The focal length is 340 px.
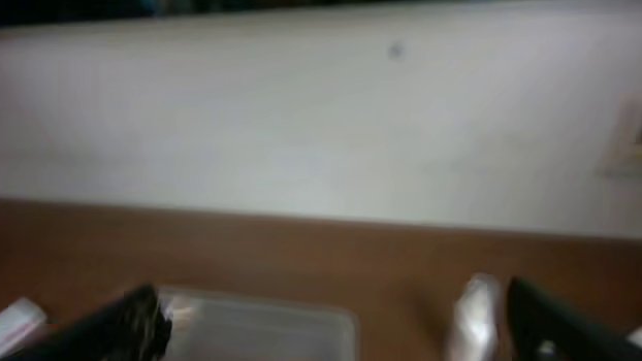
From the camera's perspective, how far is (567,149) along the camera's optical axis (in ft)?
1.809

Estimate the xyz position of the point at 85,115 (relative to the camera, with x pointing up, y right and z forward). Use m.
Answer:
(0.136, -0.490, 0.685)

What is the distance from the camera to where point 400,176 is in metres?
0.631

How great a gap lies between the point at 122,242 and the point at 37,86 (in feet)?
1.194

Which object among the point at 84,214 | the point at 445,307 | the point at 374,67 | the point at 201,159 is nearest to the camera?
the point at 445,307

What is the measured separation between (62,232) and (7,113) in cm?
28.8

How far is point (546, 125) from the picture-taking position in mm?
538

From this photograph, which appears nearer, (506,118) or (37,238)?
(506,118)

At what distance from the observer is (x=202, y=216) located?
73.0cm

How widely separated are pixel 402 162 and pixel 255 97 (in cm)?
29.1

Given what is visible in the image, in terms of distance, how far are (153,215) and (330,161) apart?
0.423 metres

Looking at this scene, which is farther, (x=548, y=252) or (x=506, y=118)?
(x=548, y=252)

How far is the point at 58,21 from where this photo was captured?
589 mm

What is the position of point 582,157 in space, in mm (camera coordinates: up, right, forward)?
(39, 435, 554)

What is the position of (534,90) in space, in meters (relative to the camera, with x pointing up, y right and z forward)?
(0.139, 0.329, 0.513)

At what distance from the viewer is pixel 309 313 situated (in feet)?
1.299

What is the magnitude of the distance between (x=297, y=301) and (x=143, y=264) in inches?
11.99

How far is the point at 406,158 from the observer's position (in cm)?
61.0

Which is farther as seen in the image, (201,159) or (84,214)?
(84,214)

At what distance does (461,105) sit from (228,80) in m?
0.401

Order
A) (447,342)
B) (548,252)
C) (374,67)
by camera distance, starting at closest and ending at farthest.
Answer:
1. (447,342)
2. (374,67)
3. (548,252)

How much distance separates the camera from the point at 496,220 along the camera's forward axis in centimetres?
64.3

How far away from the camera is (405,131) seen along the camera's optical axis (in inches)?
22.99
